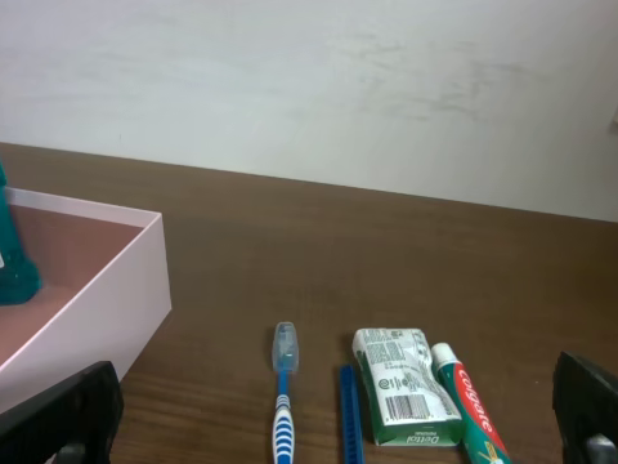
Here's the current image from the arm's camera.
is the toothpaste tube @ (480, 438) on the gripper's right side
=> yes
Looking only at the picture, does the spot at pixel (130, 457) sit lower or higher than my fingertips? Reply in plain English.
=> In the picture, the spot at pixel (130, 457) appears lower than the fingertips.
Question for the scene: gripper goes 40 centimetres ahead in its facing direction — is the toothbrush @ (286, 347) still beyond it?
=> no
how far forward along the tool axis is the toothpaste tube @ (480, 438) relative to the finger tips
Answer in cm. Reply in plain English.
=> Depth-wise, along the approach, the toothpaste tube @ (480, 438) lies in front of the fingers by 10.8 centimetres.
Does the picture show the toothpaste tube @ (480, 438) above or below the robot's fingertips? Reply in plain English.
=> The toothpaste tube @ (480, 438) appears below the robot's fingertips in the picture.
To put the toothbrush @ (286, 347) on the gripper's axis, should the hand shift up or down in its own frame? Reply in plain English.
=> To aim directly at the toothbrush @ (286, 347), the end effector must shift, in its own frame, down.
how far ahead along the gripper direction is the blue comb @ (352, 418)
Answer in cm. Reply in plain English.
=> Counting only the direction the gripper points, the blue comb @ (352, 418) is ahead of the jaw tips by 12.4 centimetres.
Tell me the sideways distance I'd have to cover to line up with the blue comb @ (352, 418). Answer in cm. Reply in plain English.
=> The left/right displacement of the blue comb @ (352, 418) relative to the tool tip is 2.0 centimetres to the right.
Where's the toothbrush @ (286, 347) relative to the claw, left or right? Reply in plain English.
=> Relative to my fingers, the toothbrush @ (286, 347) is on my left.
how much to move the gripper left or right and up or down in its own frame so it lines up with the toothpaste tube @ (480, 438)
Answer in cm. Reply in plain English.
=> The alignment correction needed for the toothpaste tube @ (480, 438) in the gripper's own frame is 9.8 centimetres to the right and 15.1 centimetres down.
